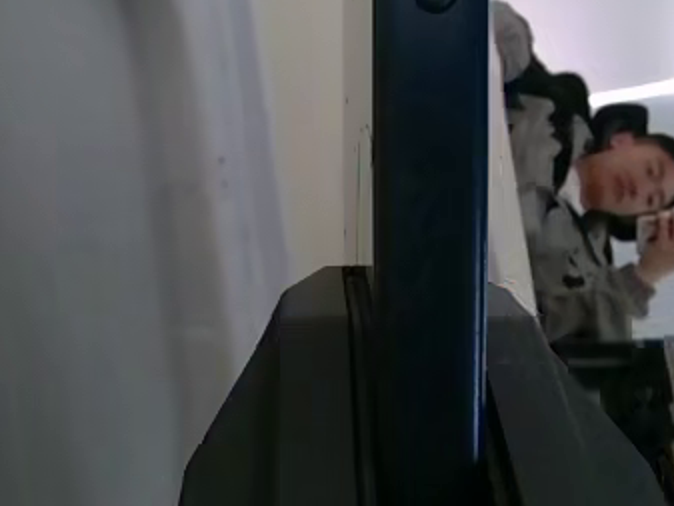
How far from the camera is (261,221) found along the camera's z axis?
0.693 feet

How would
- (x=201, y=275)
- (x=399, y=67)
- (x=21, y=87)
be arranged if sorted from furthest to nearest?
(x=201, y=275)
(x=21, y=87)
(x=399, y=67)

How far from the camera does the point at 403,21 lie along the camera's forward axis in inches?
2.48

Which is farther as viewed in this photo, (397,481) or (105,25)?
(105,25)

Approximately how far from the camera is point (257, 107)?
217 millimetres

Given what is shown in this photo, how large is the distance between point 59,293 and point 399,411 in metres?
0.087

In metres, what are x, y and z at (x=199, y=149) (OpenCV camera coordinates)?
(-0.033, -0.025, 0.185)

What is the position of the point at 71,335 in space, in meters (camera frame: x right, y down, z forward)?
(-0.046, 0.014, 0.134)

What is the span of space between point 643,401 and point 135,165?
186mm

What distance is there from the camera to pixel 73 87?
0.144 metres

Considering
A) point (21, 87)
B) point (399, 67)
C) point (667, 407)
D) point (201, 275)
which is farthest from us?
point (667, 407)

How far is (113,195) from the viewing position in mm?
152

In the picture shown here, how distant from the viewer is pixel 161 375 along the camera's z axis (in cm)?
16.0

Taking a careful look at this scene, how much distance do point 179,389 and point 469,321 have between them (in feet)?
0.371

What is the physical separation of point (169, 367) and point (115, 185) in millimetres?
39

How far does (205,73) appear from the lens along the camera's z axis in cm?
19.2

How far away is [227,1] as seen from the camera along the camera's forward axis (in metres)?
0.208

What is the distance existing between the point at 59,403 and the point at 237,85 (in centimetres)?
10.8

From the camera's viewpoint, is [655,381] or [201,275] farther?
[655,381]

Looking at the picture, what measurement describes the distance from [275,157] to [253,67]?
26mm

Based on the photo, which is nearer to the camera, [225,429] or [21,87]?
[225,429]

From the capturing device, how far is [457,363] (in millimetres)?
64

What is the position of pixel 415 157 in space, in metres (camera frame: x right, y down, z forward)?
(0.006, -0.008, 0.063)
